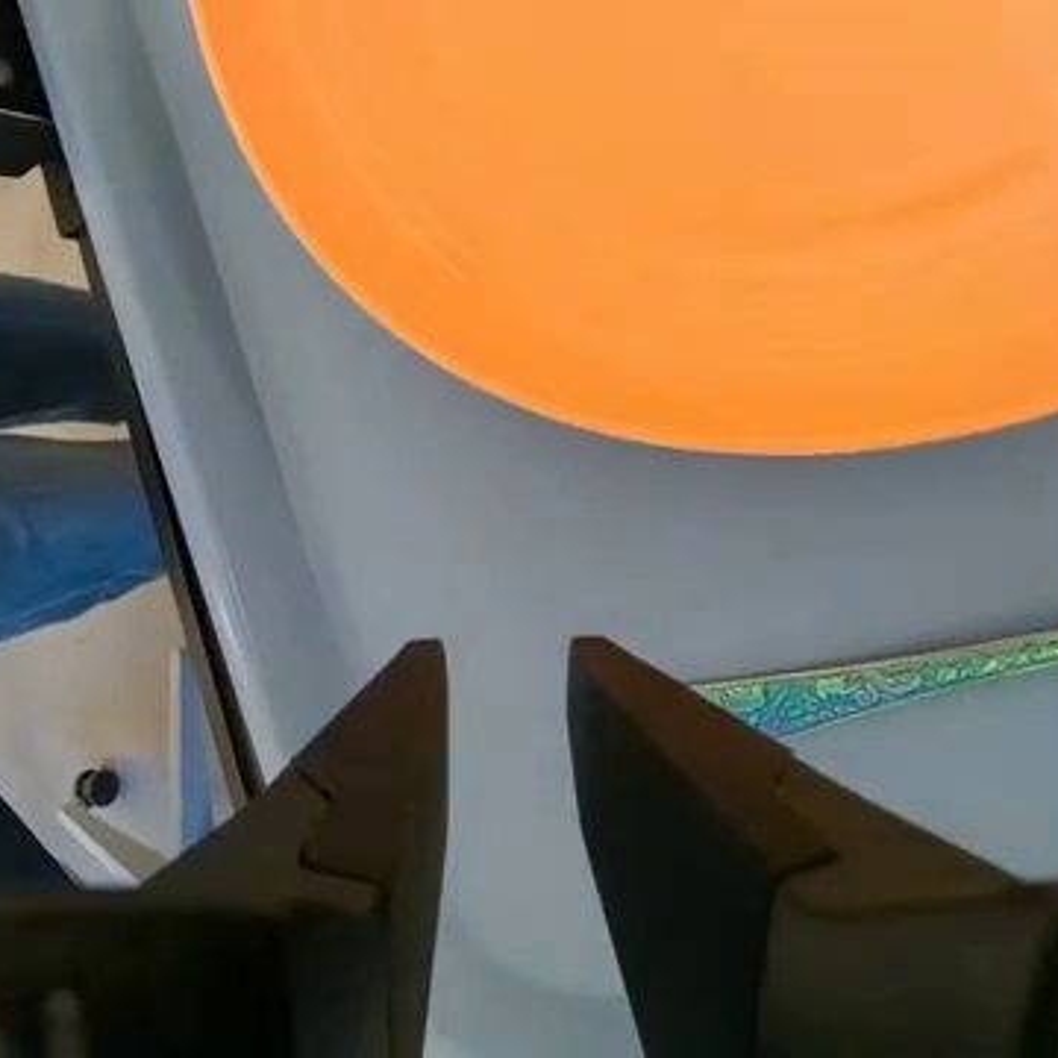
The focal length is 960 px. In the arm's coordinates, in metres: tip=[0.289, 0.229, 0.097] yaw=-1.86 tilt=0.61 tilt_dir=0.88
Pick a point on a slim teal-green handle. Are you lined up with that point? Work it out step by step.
Slim teal-green handle: at (1056, 653)
Spot straight below the gripper: (758, 565)
Offset right in the picture ≈ 0.052 m
Offset up in the picture ≈ -0.012 m
Picture right, in the arm's axes = (cos(yaw), sin(yaw)) = (cos(-1.86), sin(-1.86)) = (-0.285, -0.958)
Picture up, in the arm's axes = (-sin(yaw), cos(yaw)) = (0.958, -0.285)
Move = offset right · picture right + offset up · picture up = 0.052 · (-0.285, -0.958) + (-0.012) · (0.958, -0.285) = (-0.026, -0.046) m
Target = tip + move = (0.289, 0.229) + (-0.026, -0.046) = (0.263, 0.183) m
Distance to move = √((-0.026)² + (-0.046)²) = 0.053 m
Lined up (within 0.02 m)? 0.053 ≥ 0.02, so no
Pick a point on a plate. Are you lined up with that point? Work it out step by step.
Plate: at (792, 207)
Spot straight below the gripper: (758, 565)
Offset right in the picture ≈ 0.004 m
Offset up in the picture ≈ 0.069 m
Picture right, in the arm's axes = (cos(yaw), sin(yaw)) = (cos(-1.86), sin(-1.86)) = (-0.285, -0.958)
Picture up, in the arm's axes = (-sin(yaw), cos(yaw)) = (0.958, -0.285)
Move = offset right · picture right + offset up · picture up = 0.004 · (-0.285, -0.958) + 0.069 · (0.958, -0.285) = (0.065, -0.023) m
Target = tip + move = (0.289, 0.229) + (0.065, -0.023) = (0.354, 0.206) m
Distance to move = √(0.065² + (-0.023)²) = 0.069 m
Lined up (within 0.02 m)? 0.069 ≥ 0.02, so no
